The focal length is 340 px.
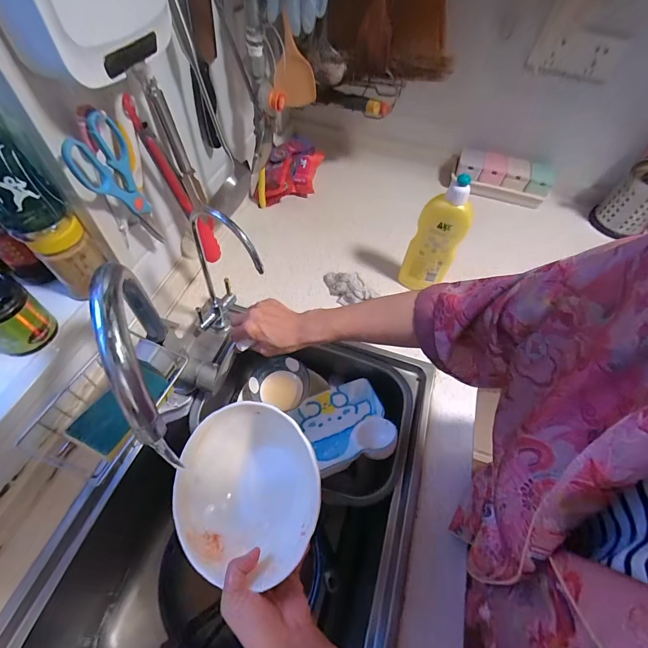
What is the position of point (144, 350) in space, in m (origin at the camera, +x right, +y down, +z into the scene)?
(-0.227, 0.033, 0.429)

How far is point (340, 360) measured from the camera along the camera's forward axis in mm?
628

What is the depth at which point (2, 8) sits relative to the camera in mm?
280

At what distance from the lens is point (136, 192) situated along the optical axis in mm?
464

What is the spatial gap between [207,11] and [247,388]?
61.6 cm

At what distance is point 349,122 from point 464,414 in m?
0.786

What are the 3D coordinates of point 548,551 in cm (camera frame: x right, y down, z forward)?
(15.1, 15.4, 22.9)

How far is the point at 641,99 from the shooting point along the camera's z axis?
0.801m

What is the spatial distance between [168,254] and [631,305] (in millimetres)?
634

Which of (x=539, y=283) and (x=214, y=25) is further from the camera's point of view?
(x=214, y=25)

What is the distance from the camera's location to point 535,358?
320mm

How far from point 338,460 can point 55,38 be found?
548mm

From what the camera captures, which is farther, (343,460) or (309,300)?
(309,300)

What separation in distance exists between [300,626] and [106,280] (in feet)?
1.151

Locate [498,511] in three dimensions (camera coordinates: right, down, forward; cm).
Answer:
(15.8, 17.0, 30.7)

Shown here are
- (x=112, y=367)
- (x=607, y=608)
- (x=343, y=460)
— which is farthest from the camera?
(x=343, y=460)

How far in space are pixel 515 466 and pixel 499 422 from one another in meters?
0.071

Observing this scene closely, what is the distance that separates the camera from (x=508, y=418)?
36.4 centimetres

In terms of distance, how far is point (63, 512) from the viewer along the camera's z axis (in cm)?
48.2

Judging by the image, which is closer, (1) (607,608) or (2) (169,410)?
(1) (607,608)

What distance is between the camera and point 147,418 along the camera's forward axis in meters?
0.271

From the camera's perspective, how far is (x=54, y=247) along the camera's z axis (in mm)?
431

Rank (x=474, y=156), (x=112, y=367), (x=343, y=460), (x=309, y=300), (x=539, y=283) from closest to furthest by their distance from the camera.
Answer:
(x=112, y=367), (x=539, y=283), (x=343, y=460), (x=309, y=300), (x=474, y=156)
